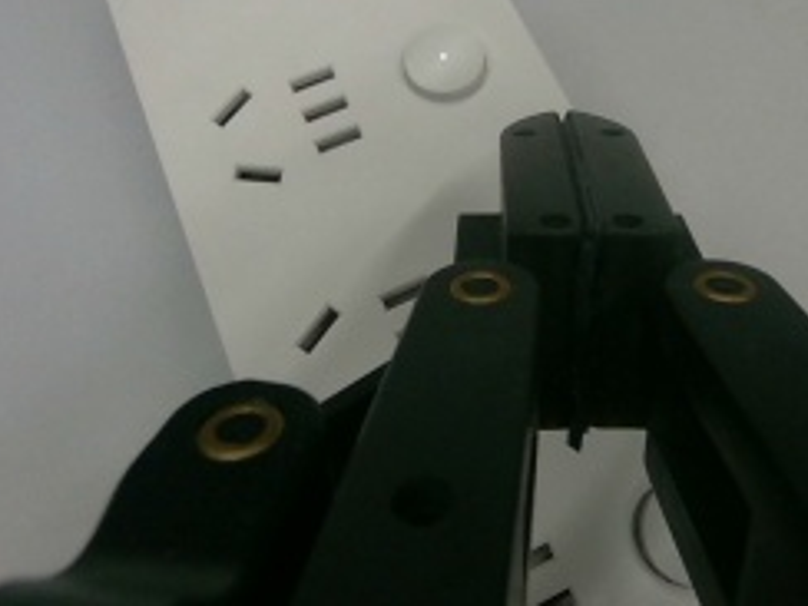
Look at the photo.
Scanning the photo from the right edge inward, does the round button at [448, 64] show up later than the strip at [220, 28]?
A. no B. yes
A.
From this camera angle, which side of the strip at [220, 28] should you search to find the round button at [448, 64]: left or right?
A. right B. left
A.
